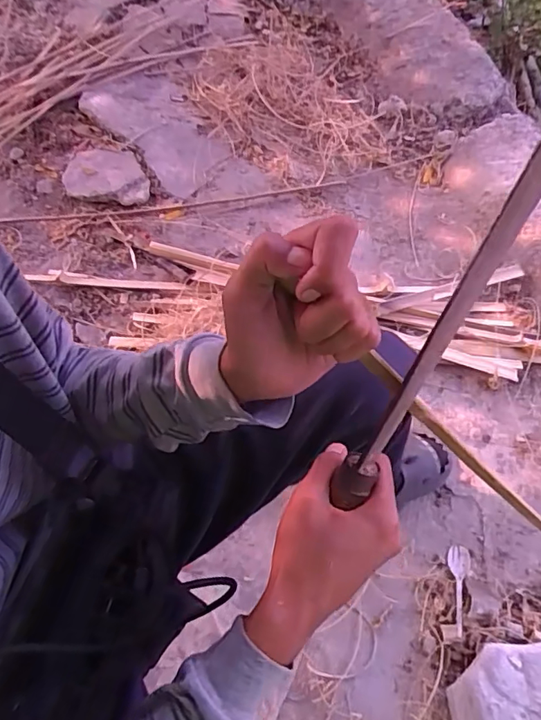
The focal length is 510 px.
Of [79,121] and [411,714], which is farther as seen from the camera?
[79,121]

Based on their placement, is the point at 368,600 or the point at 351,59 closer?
the point at 368,600

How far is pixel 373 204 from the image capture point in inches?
54.15

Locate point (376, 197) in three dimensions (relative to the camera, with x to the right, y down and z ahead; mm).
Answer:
(288, -444, 1390)

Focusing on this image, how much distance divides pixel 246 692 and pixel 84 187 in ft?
4.229

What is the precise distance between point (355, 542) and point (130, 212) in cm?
118.6

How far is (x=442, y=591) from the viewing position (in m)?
0.903

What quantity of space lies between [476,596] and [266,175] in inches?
45.02

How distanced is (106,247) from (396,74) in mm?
1066

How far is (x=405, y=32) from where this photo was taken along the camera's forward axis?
63.97 inches

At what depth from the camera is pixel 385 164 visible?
1.443 metres

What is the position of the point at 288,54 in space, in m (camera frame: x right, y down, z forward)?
(0.061, -1.021, 1.703)

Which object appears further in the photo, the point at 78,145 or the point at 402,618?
the point at 78,145

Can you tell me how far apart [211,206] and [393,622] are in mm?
1043

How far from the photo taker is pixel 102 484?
0.420 m

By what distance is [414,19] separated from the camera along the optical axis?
162.9 centimetres

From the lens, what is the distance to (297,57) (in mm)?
1678

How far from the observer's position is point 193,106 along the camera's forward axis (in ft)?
4.961

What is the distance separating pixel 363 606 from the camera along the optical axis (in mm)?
898

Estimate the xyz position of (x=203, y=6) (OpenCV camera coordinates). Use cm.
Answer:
(-23.5, -123.1, 177.2)

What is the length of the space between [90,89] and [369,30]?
0.906m

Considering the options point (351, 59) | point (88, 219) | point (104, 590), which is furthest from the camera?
point (351, 59)

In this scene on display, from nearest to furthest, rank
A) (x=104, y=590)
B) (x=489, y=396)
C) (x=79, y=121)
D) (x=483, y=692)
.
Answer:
(x=104, y=590) → (x=483, y=692) → (x=489, y=396) → (x=79, y=121)
